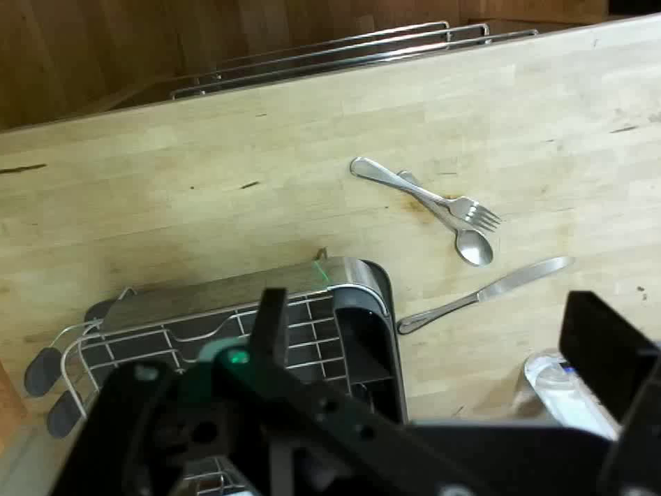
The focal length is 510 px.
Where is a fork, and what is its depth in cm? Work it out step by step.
Pixel: (463, 207)
Opposite edges: (352, 161), (499, 223)
Size in the image = sqrt((499 - 352)^2 + (223 - 161)^2) = 160 px
True size: about 20.3 cm
Depth = focal length * true size / size in the image = 510 * 20.3 / 160 = 64.7 cm
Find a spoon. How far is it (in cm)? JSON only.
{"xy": [472, 245], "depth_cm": 65.0}
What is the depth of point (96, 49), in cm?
134.6
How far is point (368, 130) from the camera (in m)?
0.58
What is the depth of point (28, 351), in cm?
67.3
